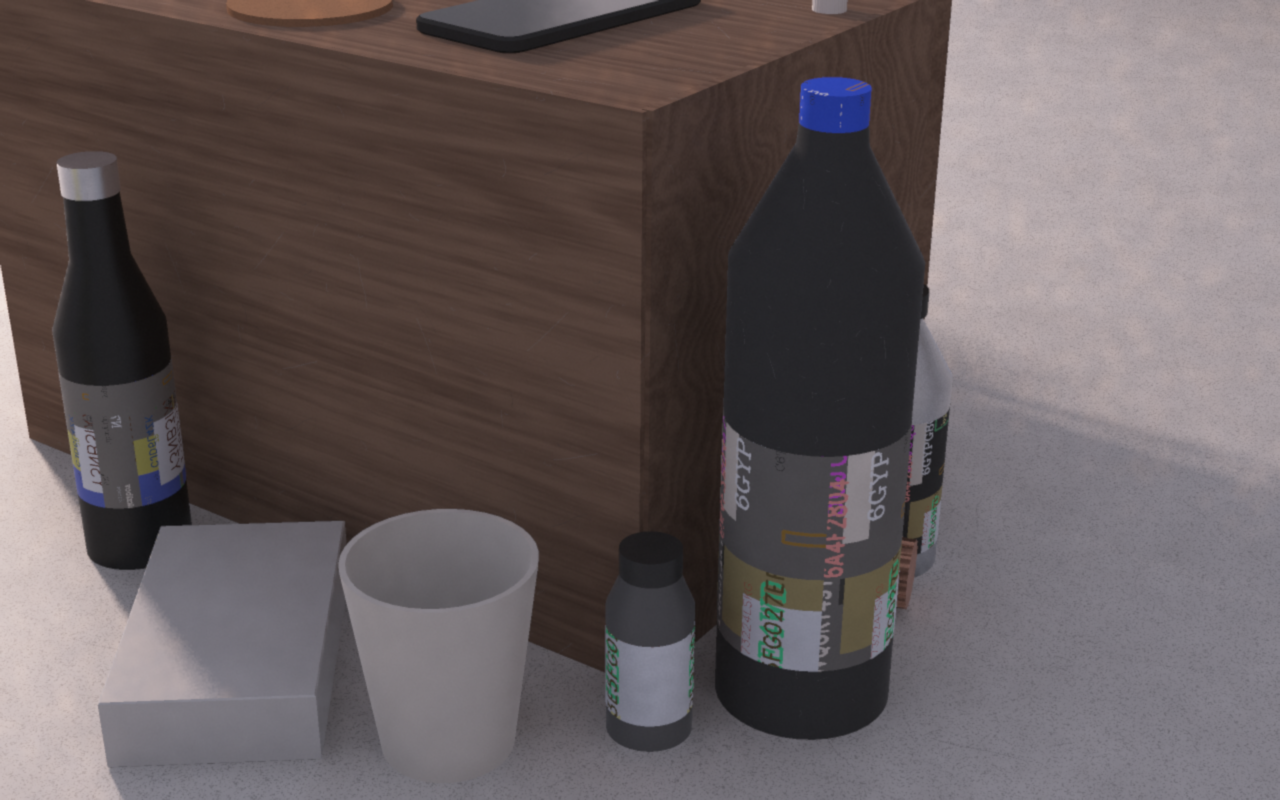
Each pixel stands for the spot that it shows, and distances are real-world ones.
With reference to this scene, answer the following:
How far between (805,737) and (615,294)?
23.5 centimetres

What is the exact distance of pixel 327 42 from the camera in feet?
2.76

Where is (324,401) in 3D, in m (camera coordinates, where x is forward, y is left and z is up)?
(0.928, 0.171, -0.001)

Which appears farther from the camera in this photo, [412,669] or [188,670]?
[188,670]

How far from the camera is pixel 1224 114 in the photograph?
1.79 metres

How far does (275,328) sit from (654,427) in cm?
24.3

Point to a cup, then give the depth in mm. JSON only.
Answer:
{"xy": [445, 655], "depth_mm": 755}

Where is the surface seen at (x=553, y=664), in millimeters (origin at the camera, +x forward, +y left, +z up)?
(885, 45, -137)

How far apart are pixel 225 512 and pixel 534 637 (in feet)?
0.76

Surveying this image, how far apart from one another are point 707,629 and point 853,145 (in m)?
0.30

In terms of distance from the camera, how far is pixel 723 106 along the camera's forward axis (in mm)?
787

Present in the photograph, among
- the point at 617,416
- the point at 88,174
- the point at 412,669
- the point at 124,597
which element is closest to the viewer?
the point at 412,669

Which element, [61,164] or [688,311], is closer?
[688,311]

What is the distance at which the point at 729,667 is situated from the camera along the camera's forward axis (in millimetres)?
838

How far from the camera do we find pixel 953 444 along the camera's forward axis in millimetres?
1111

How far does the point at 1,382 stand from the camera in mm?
1185

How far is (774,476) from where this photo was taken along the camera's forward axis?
0.77 meters

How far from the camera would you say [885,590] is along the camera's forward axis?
2.660 ft

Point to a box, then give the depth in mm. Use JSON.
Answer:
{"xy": [228, 647], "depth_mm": 831}
